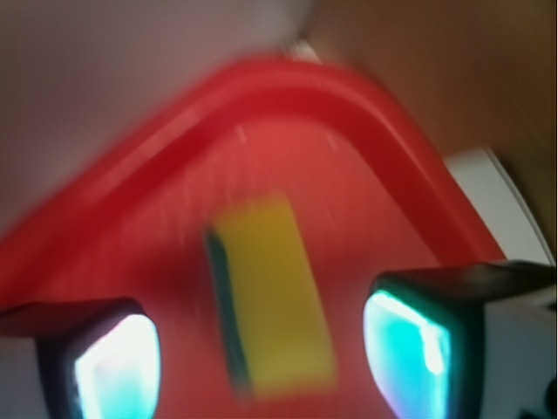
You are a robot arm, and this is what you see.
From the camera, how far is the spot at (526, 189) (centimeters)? Somewhere near 12.2cm.
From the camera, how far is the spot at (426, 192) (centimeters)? Somewhere near 10.0cm.
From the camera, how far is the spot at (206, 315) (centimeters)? Somewhere near 10.1cm.
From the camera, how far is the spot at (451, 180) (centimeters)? Somewhere near 9.8cm.
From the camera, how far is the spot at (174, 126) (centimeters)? Somewhere near 9.0cm.
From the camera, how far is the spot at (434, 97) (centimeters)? Somewhere near 8.5cm.
